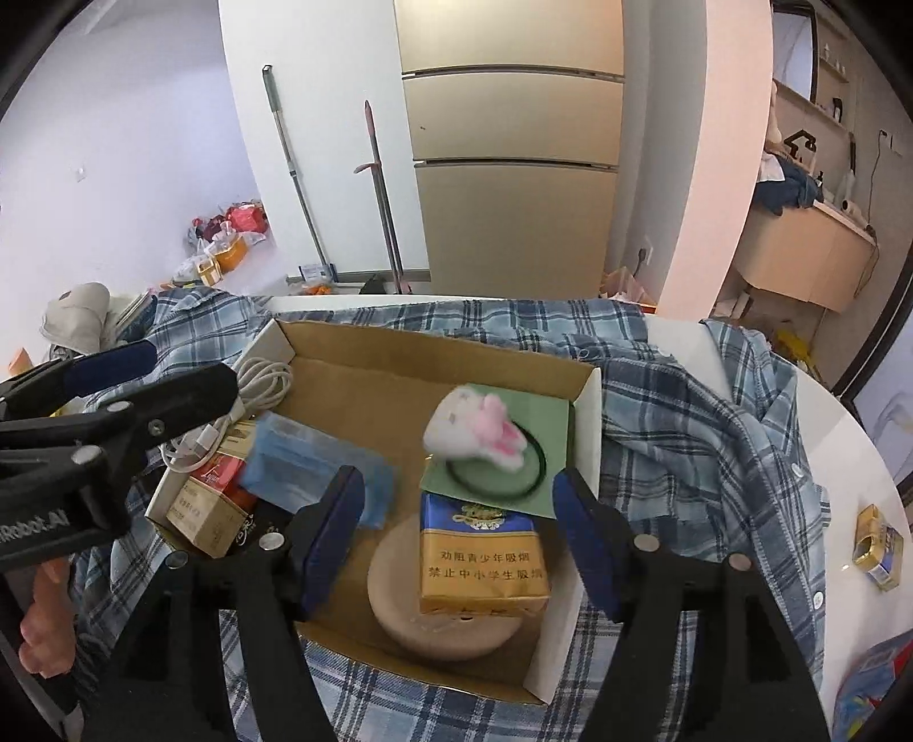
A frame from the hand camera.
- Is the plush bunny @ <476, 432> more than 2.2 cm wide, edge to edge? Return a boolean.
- True
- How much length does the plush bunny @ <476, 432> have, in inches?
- I'd guess 1.9 in.
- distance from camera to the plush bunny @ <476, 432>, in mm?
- Roughly 164 mm from the viewpoint.
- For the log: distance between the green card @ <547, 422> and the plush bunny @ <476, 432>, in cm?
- The distance is about 5.8 cm.
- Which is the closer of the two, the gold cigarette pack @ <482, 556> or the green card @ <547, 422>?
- Should be the gold cigarette pack.
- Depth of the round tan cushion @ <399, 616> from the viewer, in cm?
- Somewhere near 13.6 cm.
